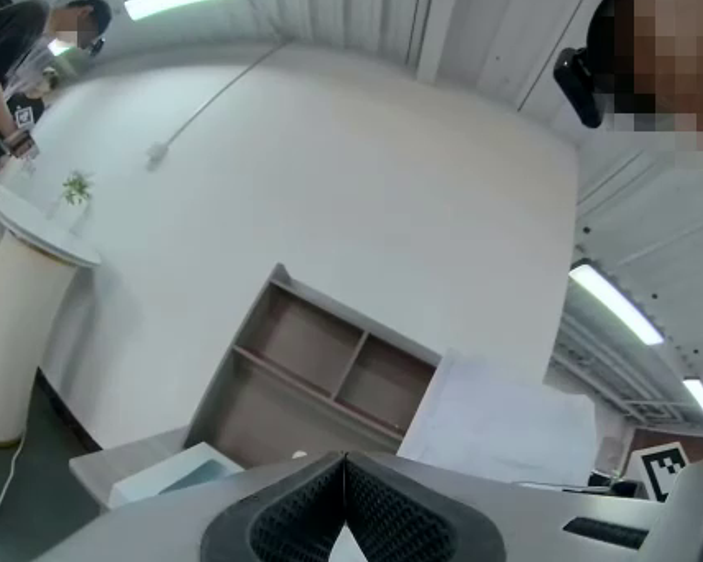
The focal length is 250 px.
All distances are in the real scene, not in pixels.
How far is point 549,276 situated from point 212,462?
1333 millimetres

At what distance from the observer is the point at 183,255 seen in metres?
0.851

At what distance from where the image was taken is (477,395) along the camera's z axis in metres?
0.279

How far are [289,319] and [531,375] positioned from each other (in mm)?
875

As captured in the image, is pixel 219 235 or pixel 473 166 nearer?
pixel 219 235

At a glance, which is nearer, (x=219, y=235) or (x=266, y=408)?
(x=266, y=408)

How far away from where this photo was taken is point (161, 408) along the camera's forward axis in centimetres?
65.0

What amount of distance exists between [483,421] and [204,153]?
1396 mm

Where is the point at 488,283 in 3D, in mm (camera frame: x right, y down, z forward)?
(500, -4, 857)

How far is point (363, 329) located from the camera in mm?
647

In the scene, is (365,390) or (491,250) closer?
(365,390)

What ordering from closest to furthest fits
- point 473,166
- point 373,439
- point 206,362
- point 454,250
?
point 373,439, point 206,362, point 454,250, point 473,166

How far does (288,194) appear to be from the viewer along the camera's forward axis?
37.44 inches

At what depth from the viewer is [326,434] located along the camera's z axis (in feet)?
2.129

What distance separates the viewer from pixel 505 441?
23.7 centimetres

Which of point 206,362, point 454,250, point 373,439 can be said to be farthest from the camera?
point 454,250

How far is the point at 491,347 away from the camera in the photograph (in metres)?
0.776

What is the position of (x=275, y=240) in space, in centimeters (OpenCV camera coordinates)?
(-27.2, -15.0, 87.9)

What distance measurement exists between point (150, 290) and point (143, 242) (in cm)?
23.7

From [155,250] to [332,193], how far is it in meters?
0.750

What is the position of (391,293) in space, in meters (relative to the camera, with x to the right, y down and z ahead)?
(0.134, 0.039, 0.826)

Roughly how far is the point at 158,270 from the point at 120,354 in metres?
0.364

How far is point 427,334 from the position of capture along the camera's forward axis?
783 millimetres
